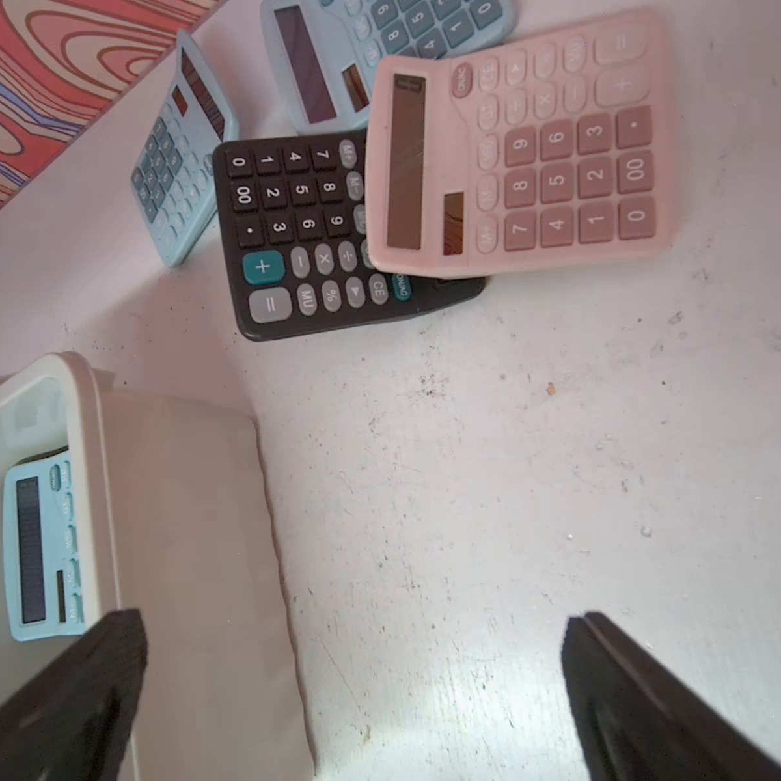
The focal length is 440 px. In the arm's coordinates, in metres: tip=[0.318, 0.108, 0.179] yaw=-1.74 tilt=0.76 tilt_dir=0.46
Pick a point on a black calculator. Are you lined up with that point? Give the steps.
Black calculator: pixel (307, 283)
Where the gripper would land, going straight down: (515, 525)
Error right in the picture ≈ -0.101 m
Error up in the picture ≈ 0.129 m
Picture right, in the arm's axes = (cos(yaw), sin(yaw)) = (cos(-1.74), sin(-1.74)) = (-0.168, -0.986)
Picture up, in the arm's axes = (-sin(yaw), cos(yaw)) = (0.986, -0.168)
Move = error right × picture right + error up × picture up = -0.101 × (-0.168, -0.986) + 0.129 × (0.986, -0.168) = (0.144, 0.078) m
Target = tip + move = (0.318, 0.108) + (0.144, 0.078) = (0.462, 0.186) m
Distance to move = √(0.144² + 0.078²) = 0.164 m
Lined up (within 0.02 m)? 0.164 ≥ 0.02, so no
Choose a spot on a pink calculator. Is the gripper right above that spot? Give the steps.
Pink calculator: pixel (520, 142)
Where the gripper would land, going straight down: (515, 525)
Error right in the picture ≈ 0.016 m
Error up in the picture ≈ 0.192 m
Picture right, in the arm's axes = (cos(yaw), sin(yaw)) = (cos(-1.74), sin(-1.74)) = (-0.168, -0.986)
Picture up, in the arm's axes = (-sin(yaw), cos(yaw)) = (0.986, -0.168)
Move = error right × picture right + error up × picture up = 0.016 × (-0.168, -0.986) + 0.192 × (0.986, -0.168) = (0.187, -0.048) m
Target = tip + move = (0.318, 0.108) + (0.187, -0.048) = (0.505, 0.060) m
Distance to move = √(0.187² + (-0.048)²) = 0.193 m
Lined up (within 0.02 m)? 0.193 ≥ 0.02, so no
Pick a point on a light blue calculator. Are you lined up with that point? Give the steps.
Light blue calculator: pixel (38, 508)
Where the gripper would land, going straight down: (515, 525)
Error right in the picture ≈ -0.327 m
Error up in the picture ≈ -0.003 m
Picture right, in the arm's axes = (cos(yaw), sin(yaw)) = (cos(-1.74), sin(-1.74)) = (-0.168, -0.986)
Picture up, in the arm's axes = (-sin(yaw), cos(yaw)) = (0.986, -0.168)
Move = error right × picture right + error up × picture up = -0.327 × (-0.168, -0.986) + (-0.003) × (0.986, -0.168) = (0.052, 0.323) m
Target = tip + move = (0.318, 0.108) + (0.052, 0.323) = (0.370, 0.431) m
Distance to move = √(0.052² + 0.323²) = 0.327 m
Lined up (within 0.02 m)? 0.327 ≥ 0.02, so no
